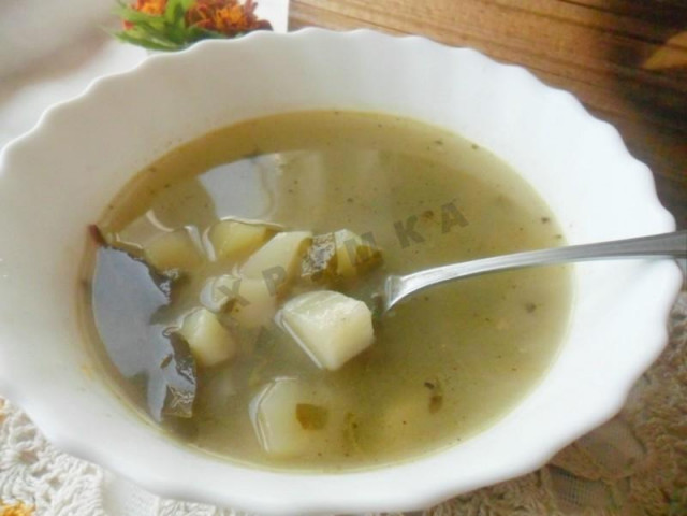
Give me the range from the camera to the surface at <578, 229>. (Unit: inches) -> Close to 11.9 in.
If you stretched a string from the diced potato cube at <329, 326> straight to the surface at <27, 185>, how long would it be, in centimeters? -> Around 8.3 cm.
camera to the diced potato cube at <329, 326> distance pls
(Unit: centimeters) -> The camera is 27.7 cm from the diced potato cube at <329, 326>.
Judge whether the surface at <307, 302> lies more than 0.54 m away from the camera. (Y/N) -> N
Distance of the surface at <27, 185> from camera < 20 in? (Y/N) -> Y
